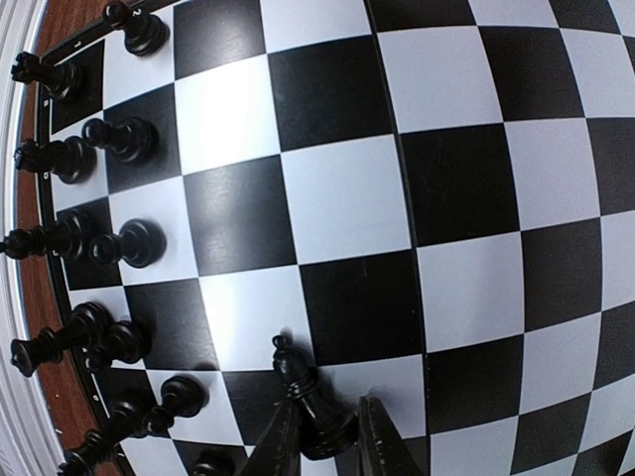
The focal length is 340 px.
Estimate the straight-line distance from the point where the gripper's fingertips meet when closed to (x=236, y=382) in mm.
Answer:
31

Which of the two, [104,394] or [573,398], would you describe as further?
[104,394]

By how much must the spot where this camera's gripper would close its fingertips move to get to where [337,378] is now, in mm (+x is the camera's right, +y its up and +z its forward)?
(3, 12, 3)

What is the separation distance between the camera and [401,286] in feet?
0.30

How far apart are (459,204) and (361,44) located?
54 millimetres

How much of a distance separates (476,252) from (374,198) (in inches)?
1.28

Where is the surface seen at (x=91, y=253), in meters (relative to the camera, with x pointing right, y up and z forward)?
(-0.063, -0.005, 0.077)

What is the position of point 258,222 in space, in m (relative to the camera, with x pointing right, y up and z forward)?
(-0.018, 0.004, 0.094)

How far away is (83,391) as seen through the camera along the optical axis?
0.11 m

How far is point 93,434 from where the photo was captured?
0.264 feet

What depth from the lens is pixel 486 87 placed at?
83 mm

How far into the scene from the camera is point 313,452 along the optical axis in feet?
0.27

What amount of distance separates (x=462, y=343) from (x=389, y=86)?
77 millimetres

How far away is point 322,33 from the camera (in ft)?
0.29

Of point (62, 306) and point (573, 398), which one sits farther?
point (62, 306)

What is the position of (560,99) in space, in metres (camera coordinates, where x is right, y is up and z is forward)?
(0.073, 0.042, 0.080)

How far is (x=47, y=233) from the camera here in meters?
0.09

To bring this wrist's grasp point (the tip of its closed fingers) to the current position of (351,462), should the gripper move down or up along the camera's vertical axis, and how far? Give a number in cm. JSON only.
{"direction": "down", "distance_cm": 2.4}

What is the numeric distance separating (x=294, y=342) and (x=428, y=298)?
4.1 centimetres

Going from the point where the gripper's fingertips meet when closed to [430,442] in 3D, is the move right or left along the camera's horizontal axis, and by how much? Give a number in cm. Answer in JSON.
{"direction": "right", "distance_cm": 3.4}

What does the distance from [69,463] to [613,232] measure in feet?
0.61

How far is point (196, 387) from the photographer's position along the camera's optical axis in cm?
9.9

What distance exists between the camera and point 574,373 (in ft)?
0.28
